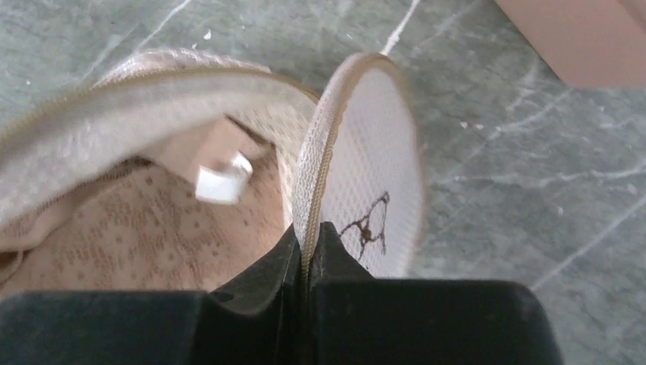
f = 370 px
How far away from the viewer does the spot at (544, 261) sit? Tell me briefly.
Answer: 10.1 inches from the camera.
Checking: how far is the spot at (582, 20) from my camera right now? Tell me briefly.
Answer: 7.1 inches.
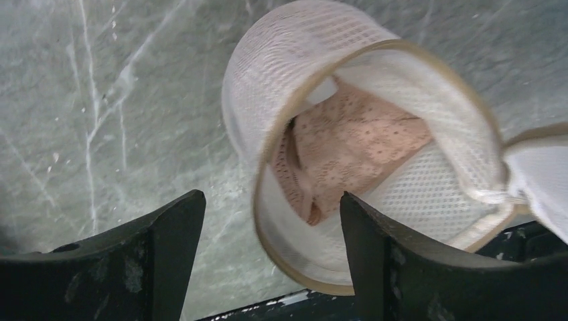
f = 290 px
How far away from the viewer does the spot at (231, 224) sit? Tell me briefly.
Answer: 11.5 inches from the camera.
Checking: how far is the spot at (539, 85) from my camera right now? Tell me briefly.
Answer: 12.0 inches.
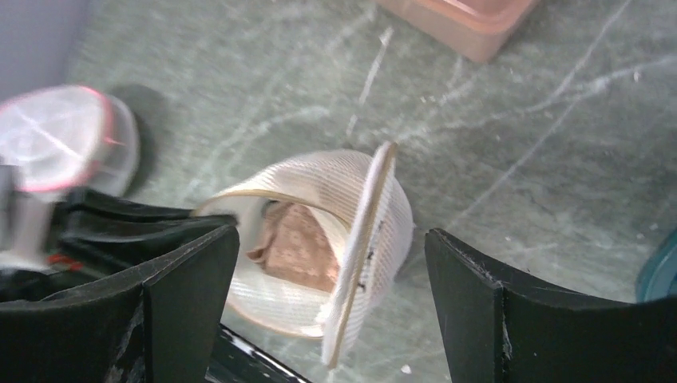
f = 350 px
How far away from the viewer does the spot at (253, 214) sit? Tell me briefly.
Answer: 13.2 inches from the camera.
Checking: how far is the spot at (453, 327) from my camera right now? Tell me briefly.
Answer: 4.3 inches.
